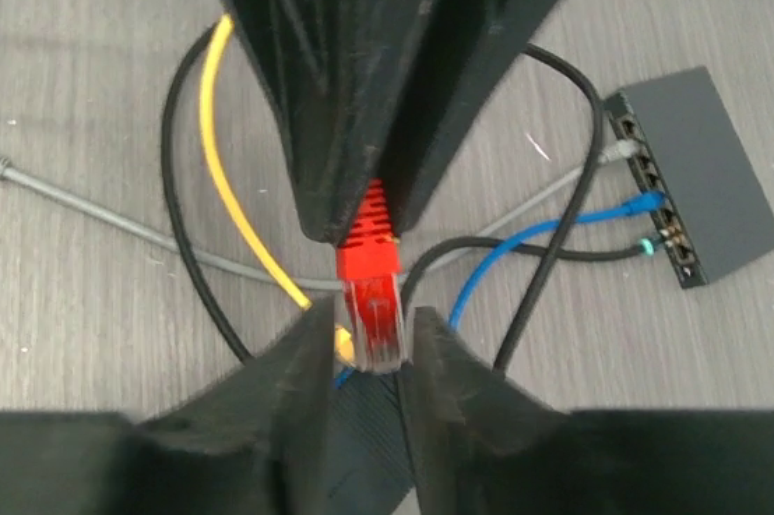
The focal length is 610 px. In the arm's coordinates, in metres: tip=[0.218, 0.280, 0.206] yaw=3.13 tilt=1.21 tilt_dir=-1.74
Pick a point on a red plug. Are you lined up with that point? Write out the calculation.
Red plug: pixel (365, 257)
Spot straight below the gripper: (371, 314)
Gap right in the image ≈ -0.007 m
Gap up in the image ≈ 0.011 m
Image right, in the arm's axes = (cos(yaw), sin(yaw)) = (cos(3.13), sin(3.13)) = (-1.000, 0.012)
Image up, in the arm's axes = (-sin(yaw), cos(yaw)) = (-0.012, -1.000)
Move = gap right * image right + gap up * image up = -0.007 * (-1.000, 0.012) + 0.011 * (-0.012, -1.000) = (0.007, -0.011) m
Goal = tip + move = (0.218, 0.280) + (0.007, -0.011) = (0.225, 0.269) m
Length of the move = sqrt(0.007^2 + (-0.011)^2) = 0.013 m
Lined up (within 0.02 m)? 0.013 < 0.02, so yes
